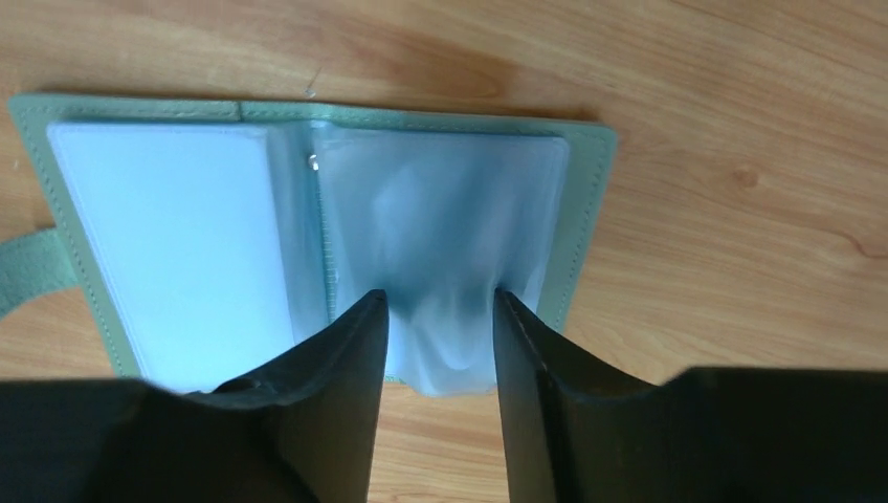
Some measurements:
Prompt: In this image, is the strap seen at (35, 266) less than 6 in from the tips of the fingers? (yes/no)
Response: Yes.

